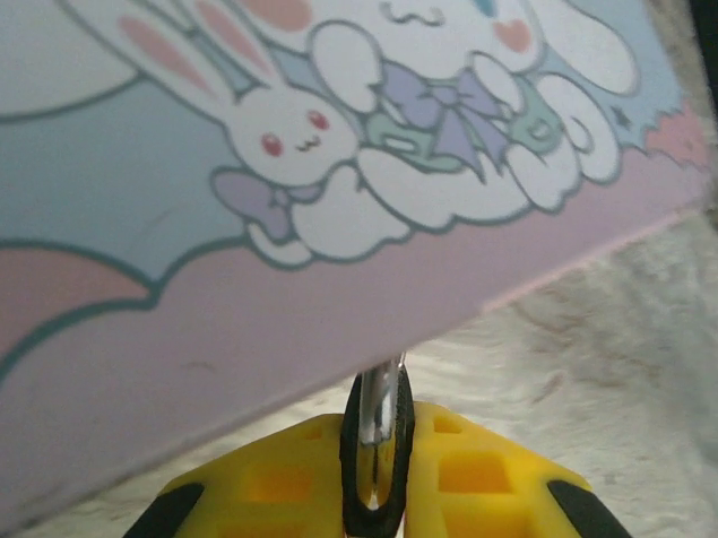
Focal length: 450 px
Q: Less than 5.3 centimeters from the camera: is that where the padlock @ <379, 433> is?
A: no
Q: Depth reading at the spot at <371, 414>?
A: It's roughly 6.7 centimeters from the lens.
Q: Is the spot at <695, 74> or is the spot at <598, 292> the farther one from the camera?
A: The spot at <695, 74> is farther.
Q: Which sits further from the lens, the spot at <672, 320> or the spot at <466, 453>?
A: The spot at <672, 320> is further away.
